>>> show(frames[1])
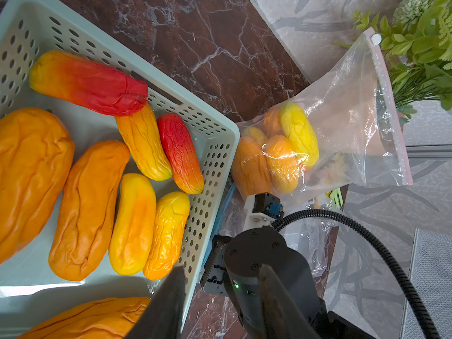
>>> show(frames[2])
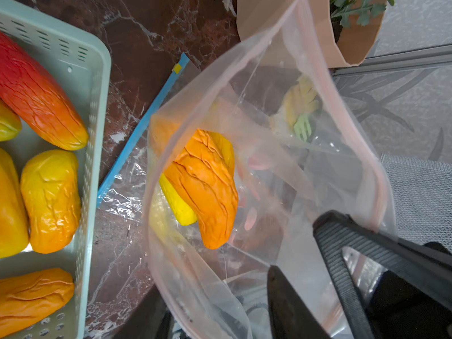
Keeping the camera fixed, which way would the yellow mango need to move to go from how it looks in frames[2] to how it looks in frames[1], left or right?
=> right
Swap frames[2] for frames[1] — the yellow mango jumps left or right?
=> right
